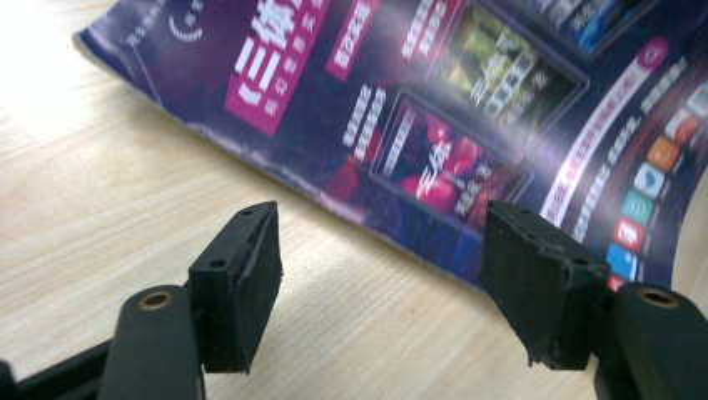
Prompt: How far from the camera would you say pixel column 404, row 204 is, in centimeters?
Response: 16 cm

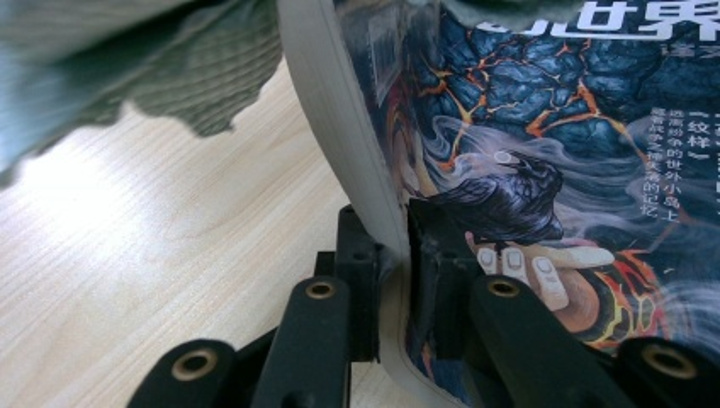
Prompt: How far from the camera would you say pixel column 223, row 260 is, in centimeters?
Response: 16 cm

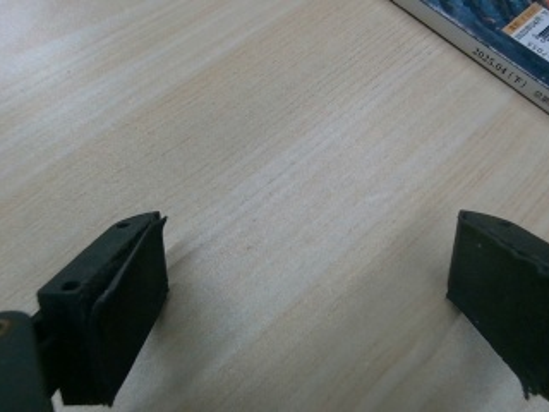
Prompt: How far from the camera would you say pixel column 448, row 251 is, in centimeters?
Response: 11 cm

